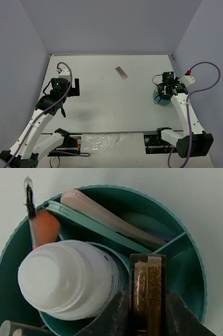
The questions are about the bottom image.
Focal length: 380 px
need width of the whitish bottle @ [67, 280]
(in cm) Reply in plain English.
Measured across, the whitish bottle @ [67, 280] comes to 4.1 centimetres.
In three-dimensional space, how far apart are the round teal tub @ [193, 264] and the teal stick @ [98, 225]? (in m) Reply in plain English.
distance from the round teal tub @ [193, 264] to the teal stick @ [98, 225] is roughly 0.074 metres
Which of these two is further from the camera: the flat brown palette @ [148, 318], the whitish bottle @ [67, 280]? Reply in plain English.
Comparing the flat brown palette @ [148, 318] with the whitish bottle @ [67, 280], the object at greater depth is the whitish bottle.
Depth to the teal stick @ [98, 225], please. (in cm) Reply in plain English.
The camera sees the teal stick @ [98, 225] at a depth of 27.1 centimetres.
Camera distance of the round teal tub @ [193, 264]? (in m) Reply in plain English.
The round teal tub @ [193, 264] lies at roughly 0.265 metres from the camera.
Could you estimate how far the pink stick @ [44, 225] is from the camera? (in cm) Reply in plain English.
The range from the camera to the pink stick @ [44, 225] is 25.3 centimetres.
